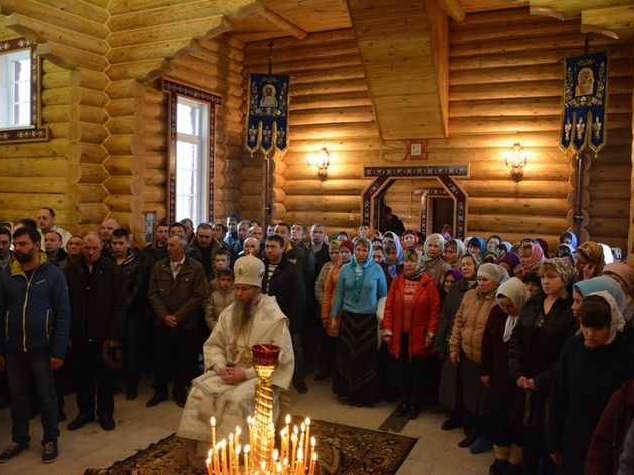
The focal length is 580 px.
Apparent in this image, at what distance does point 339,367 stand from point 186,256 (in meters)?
2.13

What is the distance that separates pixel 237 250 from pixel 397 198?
9.58 metres

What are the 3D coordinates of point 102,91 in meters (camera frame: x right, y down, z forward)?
(-3.49, -2.38, 9.42)

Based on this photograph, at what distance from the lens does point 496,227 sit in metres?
11.8

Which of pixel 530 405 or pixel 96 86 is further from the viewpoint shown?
pixel 96 86

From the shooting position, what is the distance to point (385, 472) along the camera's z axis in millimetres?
4742

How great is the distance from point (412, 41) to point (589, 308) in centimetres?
764

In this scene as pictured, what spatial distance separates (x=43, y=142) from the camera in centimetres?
972

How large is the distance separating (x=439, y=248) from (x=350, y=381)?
1956mm

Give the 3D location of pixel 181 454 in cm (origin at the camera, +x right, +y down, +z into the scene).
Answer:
(-117, 188, 500)

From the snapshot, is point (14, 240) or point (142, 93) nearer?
point (14, 240)

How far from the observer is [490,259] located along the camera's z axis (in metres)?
6.83

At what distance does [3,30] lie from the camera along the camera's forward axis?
1069 cm

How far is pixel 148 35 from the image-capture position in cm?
907

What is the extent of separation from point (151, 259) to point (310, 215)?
6.93 m

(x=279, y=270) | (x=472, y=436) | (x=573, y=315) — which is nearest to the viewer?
(x=573, y=315)

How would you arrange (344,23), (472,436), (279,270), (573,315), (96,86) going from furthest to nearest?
(344,23), (96,86), (279,270), (472,436), (573,315)

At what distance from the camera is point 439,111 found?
37.4ft

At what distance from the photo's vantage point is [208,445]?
4.67 meters

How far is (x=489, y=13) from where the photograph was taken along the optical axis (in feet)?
37.3

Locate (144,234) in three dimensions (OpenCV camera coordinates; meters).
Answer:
(-3.18, -0.06, 10.63)

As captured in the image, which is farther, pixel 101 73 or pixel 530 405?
pixel 101 73

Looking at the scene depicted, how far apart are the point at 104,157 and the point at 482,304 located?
6857 millimetres
